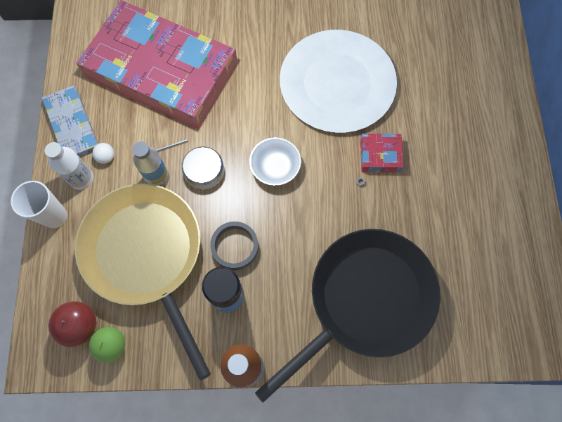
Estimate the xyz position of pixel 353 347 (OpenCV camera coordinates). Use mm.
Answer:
(132, 249, 960)

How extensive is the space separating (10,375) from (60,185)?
379mm

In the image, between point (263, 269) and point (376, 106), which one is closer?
point (263, 269)

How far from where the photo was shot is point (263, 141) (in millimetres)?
1092

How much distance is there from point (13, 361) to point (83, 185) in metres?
0.359

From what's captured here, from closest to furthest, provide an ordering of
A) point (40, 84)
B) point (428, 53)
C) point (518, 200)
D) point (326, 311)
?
point (326, 311) → point (518, 200) → point (428, 53) → point (40, 84)

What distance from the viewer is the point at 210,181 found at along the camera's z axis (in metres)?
1.063

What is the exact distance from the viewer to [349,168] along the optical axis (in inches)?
43.60

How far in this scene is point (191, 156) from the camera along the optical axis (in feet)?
3.536

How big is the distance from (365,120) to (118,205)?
0.543 metres

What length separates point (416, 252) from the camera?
3.332 ft

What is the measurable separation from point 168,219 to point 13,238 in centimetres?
95.1

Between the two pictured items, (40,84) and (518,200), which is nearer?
(518,200)

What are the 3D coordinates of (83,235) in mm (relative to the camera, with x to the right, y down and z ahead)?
(-384, 47, 1029)

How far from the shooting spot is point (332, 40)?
1188mm

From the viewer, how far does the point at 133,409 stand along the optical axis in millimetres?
1589

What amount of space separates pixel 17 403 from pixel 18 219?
0.585 m

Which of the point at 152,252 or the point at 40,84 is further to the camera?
the point at 40,84

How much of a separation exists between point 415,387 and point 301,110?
37.89 inches

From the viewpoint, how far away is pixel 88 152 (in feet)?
3.649

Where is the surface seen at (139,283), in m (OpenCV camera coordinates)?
(-0.276, 0.141, 1.030)

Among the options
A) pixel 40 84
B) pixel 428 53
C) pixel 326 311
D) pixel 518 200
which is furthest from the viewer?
pixel 40 84

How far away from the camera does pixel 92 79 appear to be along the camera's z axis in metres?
1.161
